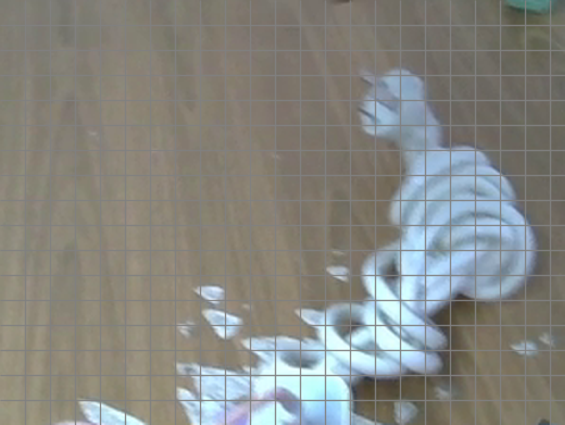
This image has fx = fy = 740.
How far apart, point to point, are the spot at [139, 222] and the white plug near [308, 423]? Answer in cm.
18.3 cm
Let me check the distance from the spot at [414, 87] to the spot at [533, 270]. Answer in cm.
9.8 cm
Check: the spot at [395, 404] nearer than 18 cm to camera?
no
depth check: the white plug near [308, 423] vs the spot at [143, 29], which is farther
the spot at [143, 29]
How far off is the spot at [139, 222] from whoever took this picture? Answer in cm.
36.4 cm
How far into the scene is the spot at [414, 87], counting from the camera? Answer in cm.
35.0 cm
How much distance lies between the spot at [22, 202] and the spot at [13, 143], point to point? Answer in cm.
4.9 cm
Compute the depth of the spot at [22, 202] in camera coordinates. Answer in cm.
37.9 cm
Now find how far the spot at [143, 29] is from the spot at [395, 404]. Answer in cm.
30.6 cm
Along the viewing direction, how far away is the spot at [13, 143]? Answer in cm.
41.1 cm
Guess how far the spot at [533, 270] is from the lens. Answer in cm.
33.3 cm
